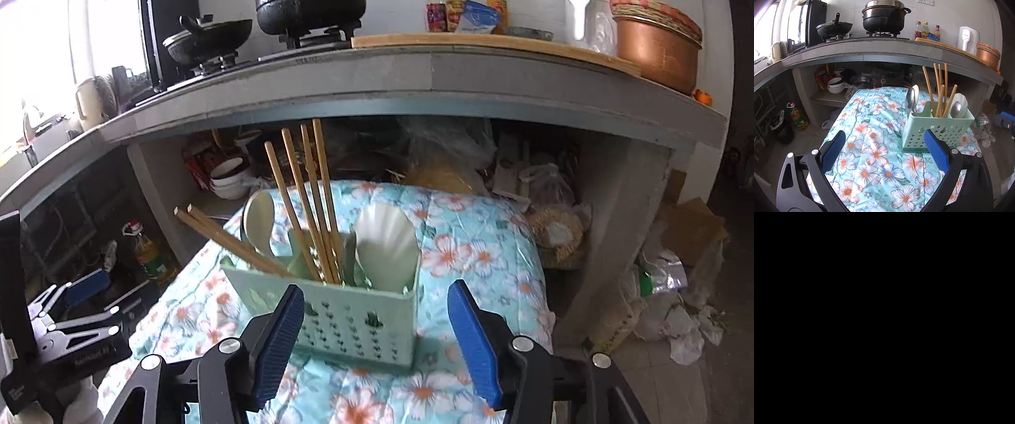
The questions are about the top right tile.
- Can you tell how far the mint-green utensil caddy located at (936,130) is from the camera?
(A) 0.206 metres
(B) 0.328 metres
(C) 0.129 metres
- (A)
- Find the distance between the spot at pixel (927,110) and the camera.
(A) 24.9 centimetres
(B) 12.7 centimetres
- (A)
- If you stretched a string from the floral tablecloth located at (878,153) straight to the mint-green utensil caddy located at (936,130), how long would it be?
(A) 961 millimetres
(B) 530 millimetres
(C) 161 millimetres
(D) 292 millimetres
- (C)
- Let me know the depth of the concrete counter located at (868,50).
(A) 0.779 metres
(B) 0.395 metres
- (B)
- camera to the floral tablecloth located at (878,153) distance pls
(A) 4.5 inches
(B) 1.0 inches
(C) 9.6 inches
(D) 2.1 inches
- (C)
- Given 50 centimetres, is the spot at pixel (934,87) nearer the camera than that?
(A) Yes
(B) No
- (B)
